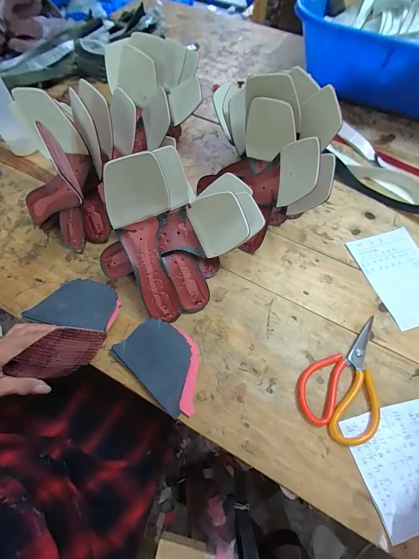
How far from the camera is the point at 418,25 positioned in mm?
658

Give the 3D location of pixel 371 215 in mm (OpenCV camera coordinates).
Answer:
(331, -130, 544)

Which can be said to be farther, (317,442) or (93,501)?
(93,501)

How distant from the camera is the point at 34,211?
0.476 m

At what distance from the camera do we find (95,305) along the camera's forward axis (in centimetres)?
40.7

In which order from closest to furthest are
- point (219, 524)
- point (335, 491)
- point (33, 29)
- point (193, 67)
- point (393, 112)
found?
point (335, 491), point (219, 524), point (193, 67), point (393, 112), point (33, 29)

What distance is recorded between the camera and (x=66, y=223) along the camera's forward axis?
0.448 meters

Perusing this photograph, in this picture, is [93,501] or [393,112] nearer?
[93,501]

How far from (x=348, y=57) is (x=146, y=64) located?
0.508 metres

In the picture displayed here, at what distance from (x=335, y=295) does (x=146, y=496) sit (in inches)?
17.86

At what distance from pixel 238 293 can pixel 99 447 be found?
0.349 metres

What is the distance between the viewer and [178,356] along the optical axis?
14.97 inches

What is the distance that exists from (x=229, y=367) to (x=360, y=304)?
0.810 feet

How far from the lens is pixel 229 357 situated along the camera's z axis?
397 mm

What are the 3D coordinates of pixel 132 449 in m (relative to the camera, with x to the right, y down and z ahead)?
(-0.128, 0.286, 0.446)

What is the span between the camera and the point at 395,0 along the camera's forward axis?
719 millimetres

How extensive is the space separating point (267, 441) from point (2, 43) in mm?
2040

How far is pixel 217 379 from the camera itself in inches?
14.99

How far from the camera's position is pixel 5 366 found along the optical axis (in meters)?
0.329

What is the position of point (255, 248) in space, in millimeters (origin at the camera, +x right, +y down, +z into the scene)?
(83, -56, 477)

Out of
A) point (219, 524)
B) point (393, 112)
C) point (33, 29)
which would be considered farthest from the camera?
point (33, 29)

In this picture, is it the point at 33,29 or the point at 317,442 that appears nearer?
the point at 317,442

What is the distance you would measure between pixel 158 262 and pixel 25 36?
178.9 centimetres
